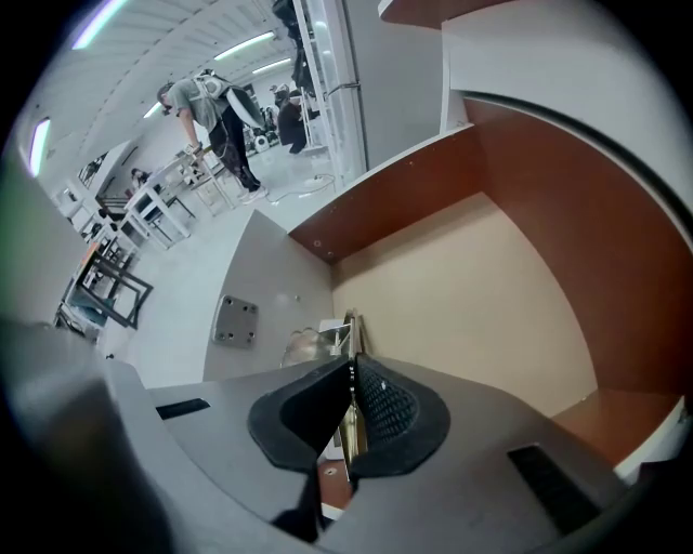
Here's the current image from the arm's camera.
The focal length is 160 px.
Prompt: Can you tell how far the spot at (338, 224) is from the camera (inches)? Tell me briefly.
Response: I'd estimate 8.2 inches.

Prompt: closer to camera: the spot at (227, 344) or the spot at (259, 335)? Tell me briefly.
Response: Should be the spot at (227, 344).

Prompt: Camera distance of the spot at (258, 172) (inches)? Tell me briefly.
Response: That's 77.0 inches.

Prompt: How far back from the lens is the spot at (440, 359) (inches)? Tell me briefly.
Response: Approximately 5.3 inches.

Prompt: Please tell me the depth of the spot at (348, 305) as seen from the camera. Use inches. Tell me briefly.
Response: It's 8.7 inches away.

Prompt: Does the gap between the lens and the spot at (434, 293) exceed 15 inches?
Response: no

